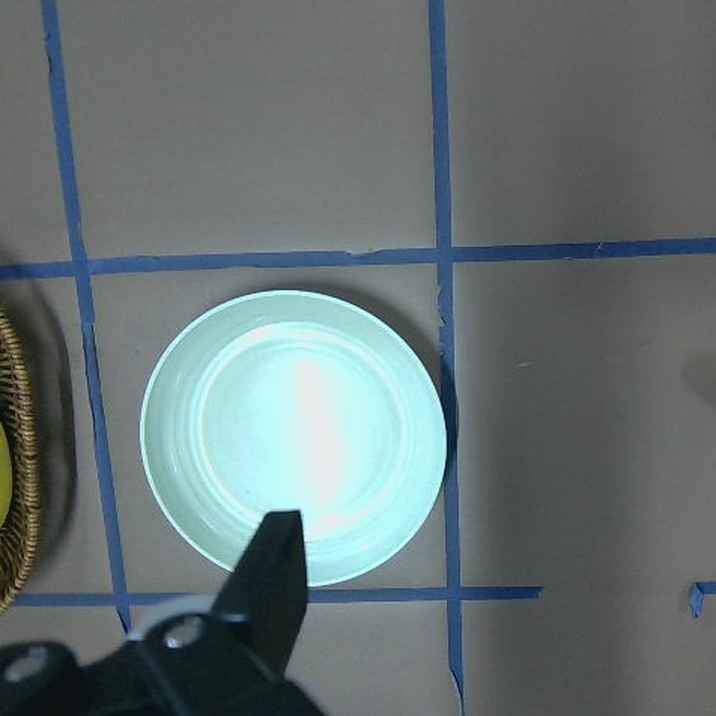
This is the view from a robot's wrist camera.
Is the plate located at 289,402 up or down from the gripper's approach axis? down
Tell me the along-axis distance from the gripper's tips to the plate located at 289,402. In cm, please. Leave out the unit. 29.8
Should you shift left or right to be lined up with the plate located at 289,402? left
